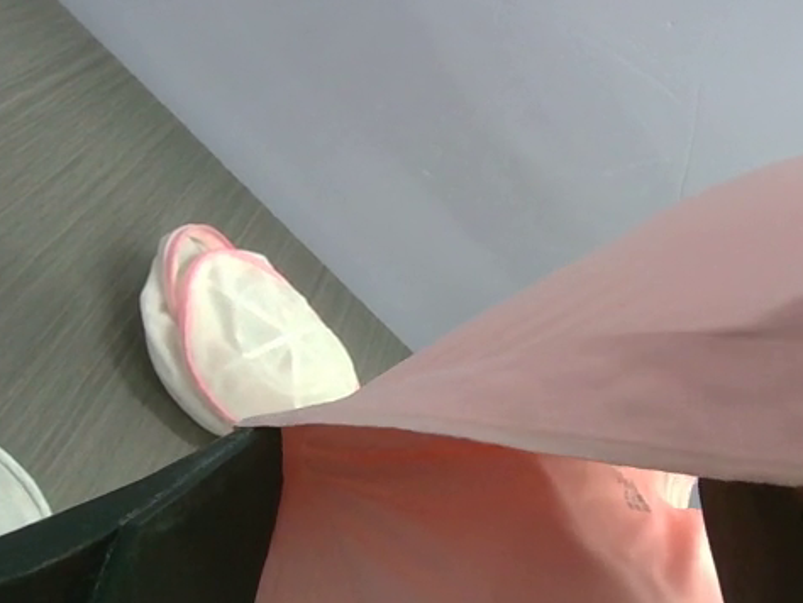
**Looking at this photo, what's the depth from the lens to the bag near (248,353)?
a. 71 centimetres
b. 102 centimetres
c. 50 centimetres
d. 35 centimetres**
c.

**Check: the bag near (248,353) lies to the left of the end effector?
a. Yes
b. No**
a.

